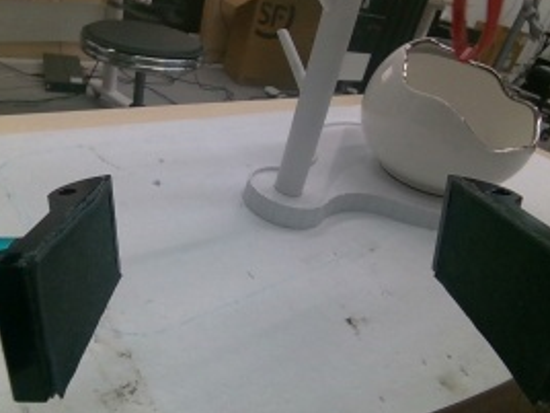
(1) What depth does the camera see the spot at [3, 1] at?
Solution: 64.6 in
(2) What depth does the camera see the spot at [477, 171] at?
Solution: 13.1 in
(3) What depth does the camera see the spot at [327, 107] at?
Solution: 11.2 in
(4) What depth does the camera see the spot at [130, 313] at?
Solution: 8.0 in
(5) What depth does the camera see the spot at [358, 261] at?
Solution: 11.3 in
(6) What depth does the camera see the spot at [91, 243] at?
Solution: 3.1 in
